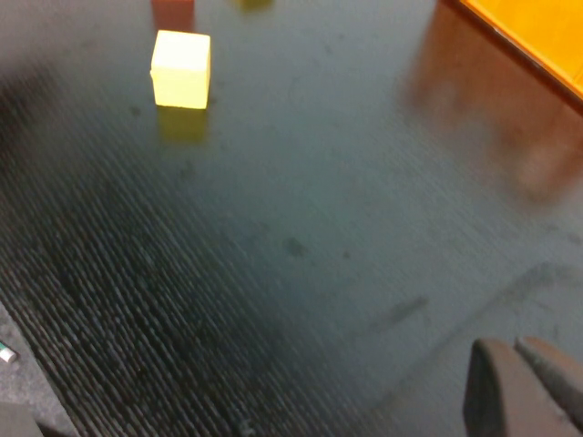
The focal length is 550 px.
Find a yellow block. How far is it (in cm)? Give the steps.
Pixel: (180, 59)
Endpoints: (177, 106), (184, 33)
Size in the image = sqrt((184 - 177)**2 + (106 - 33)**2) = 73 px
Real size ~ 4.8 cm
Distance = focal length * real size / size in the image = 550 * 4.8 / 73 = 36.2 cm
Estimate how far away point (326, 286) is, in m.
0.321
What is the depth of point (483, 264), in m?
0.348
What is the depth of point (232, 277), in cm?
31.4
